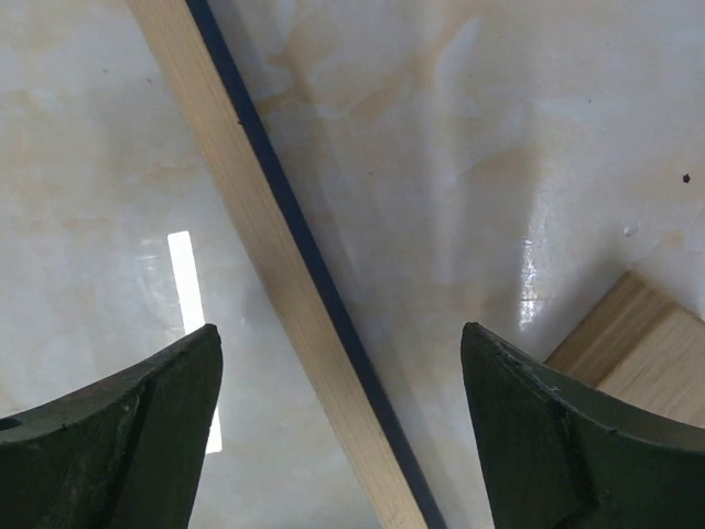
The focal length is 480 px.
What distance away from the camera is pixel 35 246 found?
0.172m

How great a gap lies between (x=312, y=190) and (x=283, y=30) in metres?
0.047

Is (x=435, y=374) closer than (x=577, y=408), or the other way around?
(x=577, y=408)

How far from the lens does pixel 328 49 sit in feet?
0.458

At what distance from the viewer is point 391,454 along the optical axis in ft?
0.542

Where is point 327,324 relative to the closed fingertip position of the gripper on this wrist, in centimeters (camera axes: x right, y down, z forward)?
(-0.5, -0.2, 0.7)

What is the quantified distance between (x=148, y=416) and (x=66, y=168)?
11.0cm

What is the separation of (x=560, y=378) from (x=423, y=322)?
0.063m

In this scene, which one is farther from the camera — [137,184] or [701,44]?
[137,184]

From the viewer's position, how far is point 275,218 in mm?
149

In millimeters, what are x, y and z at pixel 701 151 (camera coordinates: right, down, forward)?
(99, -32, 134)

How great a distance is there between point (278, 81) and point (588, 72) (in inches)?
3.52

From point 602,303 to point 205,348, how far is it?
120 millimetres

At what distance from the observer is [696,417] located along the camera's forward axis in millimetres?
125

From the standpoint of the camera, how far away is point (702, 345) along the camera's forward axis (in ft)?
0.392

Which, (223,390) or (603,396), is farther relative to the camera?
(223,390)

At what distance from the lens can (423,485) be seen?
7.01 inches

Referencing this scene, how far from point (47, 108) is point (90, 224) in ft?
0.131

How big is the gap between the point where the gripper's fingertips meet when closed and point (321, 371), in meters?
0.020

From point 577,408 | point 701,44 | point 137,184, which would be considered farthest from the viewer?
point 137,184

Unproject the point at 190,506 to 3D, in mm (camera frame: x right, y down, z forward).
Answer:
(-41, 60, 118)

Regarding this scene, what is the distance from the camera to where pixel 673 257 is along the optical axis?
0.143m

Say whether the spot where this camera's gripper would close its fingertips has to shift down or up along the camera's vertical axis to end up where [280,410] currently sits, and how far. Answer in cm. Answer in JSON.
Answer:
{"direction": "down", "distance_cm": 3.3}

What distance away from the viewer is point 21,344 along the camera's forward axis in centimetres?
18.6

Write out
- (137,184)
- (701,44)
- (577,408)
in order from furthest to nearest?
(137,184) → (701,44) → (577,408)

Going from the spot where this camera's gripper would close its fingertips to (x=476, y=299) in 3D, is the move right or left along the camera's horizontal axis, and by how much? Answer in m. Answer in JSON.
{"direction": "right", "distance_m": 0.044}

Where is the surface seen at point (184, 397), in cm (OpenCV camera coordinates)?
(-4.0, 3.1, 11.2)
